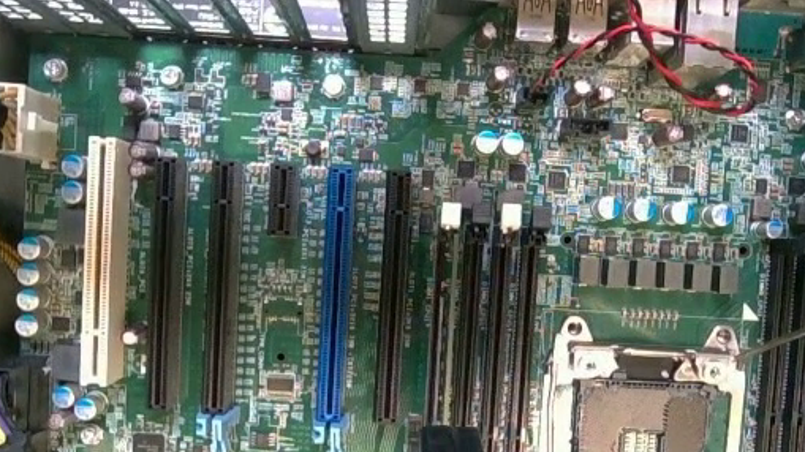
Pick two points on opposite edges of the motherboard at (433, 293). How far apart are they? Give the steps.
True size: about 27.4 cm
Endpoints: (22, 314), (772, 277)
Apparent size = sqrt((772 - 22)^2 + (314 - 277)^2) = 751 px
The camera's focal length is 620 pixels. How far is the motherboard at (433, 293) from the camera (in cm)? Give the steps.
Depth = focal length * true size / apparent size = 620 * 27.4 / 751 = 22.6 cm
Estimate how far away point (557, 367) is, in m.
0.225
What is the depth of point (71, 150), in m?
0.222
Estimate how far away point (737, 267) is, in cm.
22.3
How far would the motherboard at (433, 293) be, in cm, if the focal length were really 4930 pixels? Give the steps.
Depth = focal length * true size / apparent size = 4930 * 27.4 / 751 = 179.9 cm
